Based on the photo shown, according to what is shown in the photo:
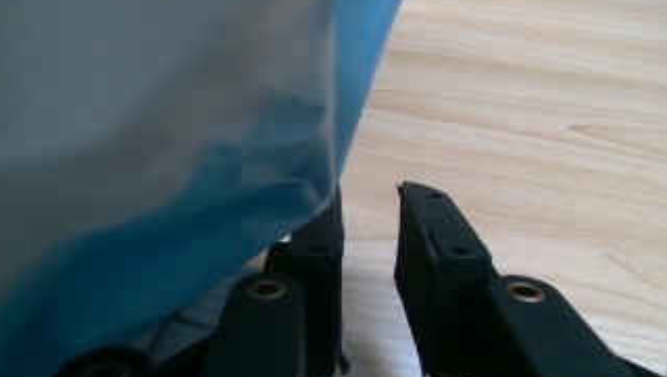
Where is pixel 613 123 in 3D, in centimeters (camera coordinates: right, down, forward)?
(11.7, -2.7, 19.0)

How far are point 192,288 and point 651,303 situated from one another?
5.31 inches

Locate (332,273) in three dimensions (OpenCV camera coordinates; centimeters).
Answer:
(0.0, 1.5, 7.9)

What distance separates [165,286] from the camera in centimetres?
9.6

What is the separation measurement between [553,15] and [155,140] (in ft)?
0.781

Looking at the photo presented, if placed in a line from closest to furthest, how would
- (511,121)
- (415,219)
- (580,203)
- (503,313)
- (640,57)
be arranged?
(503,313) < (415,219) < (580,203) < (511,121) < (640,57)

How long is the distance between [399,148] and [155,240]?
0.367 feet

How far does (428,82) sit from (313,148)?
11.6 cm

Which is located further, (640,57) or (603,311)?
(640,57)

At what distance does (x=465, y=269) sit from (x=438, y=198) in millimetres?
25

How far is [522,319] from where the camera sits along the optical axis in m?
0.063

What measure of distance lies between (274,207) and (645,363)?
0.368 feet

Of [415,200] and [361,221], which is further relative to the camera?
[361,221]

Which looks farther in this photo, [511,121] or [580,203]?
[511,121]

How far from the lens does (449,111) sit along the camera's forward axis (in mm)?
194

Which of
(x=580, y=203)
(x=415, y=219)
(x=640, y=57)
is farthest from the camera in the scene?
(x=640, y=57)

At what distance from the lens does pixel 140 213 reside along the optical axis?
0.083 m

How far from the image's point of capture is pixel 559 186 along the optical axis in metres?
0.167

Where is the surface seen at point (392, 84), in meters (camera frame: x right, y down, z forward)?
(0.027, -0.047, 0.205)

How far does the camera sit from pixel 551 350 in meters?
0.057

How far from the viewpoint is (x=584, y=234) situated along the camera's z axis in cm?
15.3

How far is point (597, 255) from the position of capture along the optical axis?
0.485 ft

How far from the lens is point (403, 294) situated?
0.324 ft
